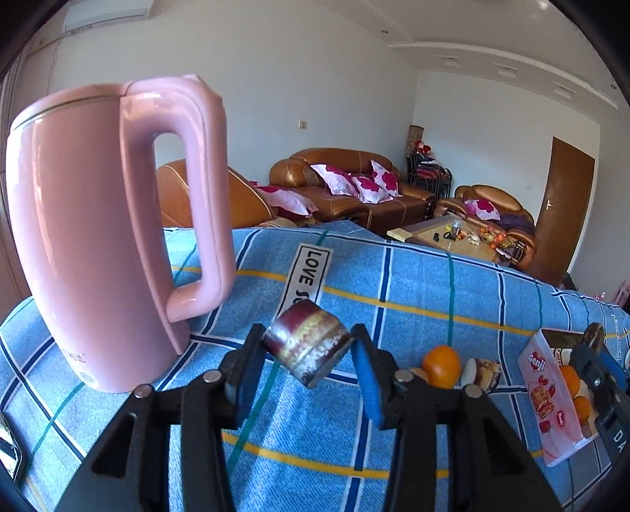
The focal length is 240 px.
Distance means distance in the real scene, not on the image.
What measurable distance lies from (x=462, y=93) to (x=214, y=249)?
4.734 metres

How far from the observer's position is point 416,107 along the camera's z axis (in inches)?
131.42

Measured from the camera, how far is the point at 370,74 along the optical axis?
245.9cm

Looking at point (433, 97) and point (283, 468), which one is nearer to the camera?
point (283, 468)

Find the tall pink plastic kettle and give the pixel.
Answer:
[98,236]

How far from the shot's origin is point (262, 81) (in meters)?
1.739

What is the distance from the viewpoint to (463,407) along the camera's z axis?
2.28 inches

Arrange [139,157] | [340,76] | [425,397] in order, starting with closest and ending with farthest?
[425,397], [139,157], [340,76]

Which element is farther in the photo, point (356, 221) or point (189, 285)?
point (356, 221)

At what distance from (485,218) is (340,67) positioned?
2.653 meters

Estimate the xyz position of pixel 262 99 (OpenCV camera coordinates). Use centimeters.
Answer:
(-42.7, -161.5, 184.9)

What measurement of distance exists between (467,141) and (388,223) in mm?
2604

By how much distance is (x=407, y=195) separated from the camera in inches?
113.59

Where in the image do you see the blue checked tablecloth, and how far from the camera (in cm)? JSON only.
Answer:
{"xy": [413, 284], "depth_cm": 23.7}

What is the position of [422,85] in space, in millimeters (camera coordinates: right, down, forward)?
(2094, -3366, 3067)

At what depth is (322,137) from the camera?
2.497 meters

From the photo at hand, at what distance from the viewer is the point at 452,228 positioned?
1.486m

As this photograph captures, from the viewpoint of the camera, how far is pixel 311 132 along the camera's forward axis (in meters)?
2.389

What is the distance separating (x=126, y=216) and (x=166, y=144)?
6.544 ft
